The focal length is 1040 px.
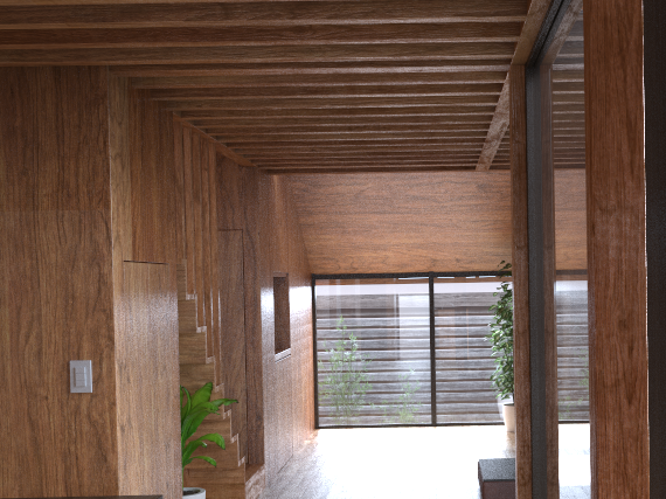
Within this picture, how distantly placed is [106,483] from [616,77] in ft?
9.48

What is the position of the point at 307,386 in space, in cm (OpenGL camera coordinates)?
(-24, -131, -996)

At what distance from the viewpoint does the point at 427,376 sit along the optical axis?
1036cm

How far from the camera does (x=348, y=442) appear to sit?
31.0 ft

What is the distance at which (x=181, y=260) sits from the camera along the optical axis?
17.2 ft

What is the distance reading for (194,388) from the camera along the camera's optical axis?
5.91 m

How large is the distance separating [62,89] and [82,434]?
1.34 metres

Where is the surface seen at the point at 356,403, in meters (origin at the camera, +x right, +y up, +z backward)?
(0.24, -1.56, -10.42)

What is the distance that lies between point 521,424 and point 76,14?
2.18 m

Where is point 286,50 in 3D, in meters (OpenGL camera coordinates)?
(-0.17, 0.74, -3.96)

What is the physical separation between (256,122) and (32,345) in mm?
1908

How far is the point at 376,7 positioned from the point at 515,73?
0.90 m

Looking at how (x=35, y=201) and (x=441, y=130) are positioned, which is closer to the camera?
(x=35, y=201)

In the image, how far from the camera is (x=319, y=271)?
10.4 m

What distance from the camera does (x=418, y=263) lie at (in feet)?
33.6

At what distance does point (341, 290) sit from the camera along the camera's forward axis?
34.4 ft

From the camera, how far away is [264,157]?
6991 mm

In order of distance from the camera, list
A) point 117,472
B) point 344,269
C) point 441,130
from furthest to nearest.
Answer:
1. point 344,269
2. point 441,130
3. point 117,472

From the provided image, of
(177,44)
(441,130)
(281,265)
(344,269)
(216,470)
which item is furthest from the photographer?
(344,269)

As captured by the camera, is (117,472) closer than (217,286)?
Yes

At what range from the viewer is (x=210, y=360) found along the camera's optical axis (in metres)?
5.82

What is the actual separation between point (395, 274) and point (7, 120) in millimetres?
6499

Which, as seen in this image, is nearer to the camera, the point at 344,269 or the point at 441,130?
the point at 441,130
